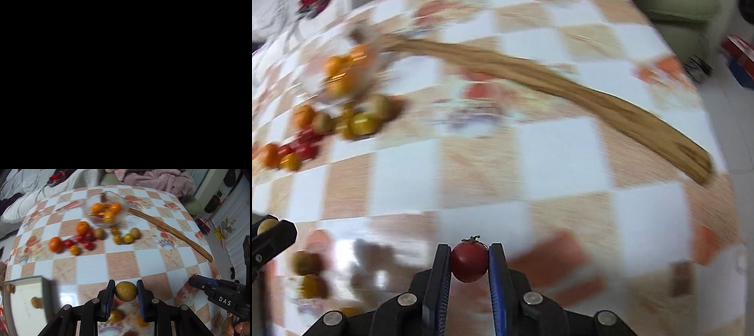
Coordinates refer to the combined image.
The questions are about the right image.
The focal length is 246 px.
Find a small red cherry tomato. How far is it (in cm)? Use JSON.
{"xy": [469, 261], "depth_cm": 10.7}
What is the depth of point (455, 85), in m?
0.22
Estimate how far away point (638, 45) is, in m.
0.18
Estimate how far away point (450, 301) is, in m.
0.16
